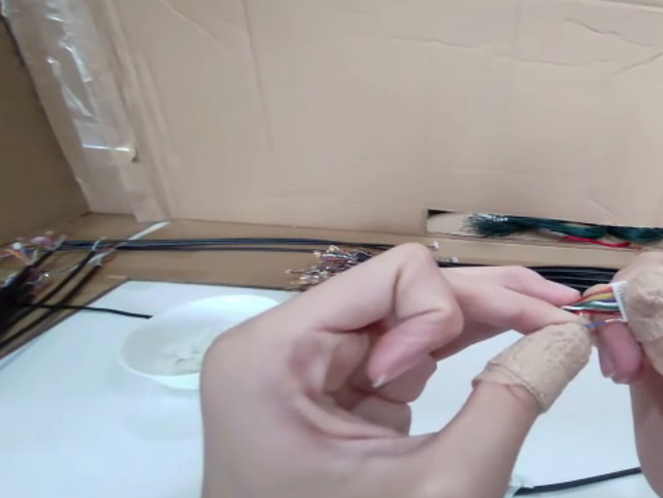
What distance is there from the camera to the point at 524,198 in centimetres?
58.3

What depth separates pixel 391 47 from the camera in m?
0.516

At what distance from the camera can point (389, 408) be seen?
5.07 inches

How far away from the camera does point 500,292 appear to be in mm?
112

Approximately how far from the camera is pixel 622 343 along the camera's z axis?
0.334 ft

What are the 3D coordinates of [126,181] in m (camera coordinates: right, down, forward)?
(-0.256, -0.130, 0.759)

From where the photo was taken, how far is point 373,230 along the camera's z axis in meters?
0.713

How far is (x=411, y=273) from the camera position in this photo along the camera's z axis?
102 millimetres

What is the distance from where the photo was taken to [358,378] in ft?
0.413

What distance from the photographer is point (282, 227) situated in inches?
29.68

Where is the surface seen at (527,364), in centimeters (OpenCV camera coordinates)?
(4.3, 3.7, 9.8)
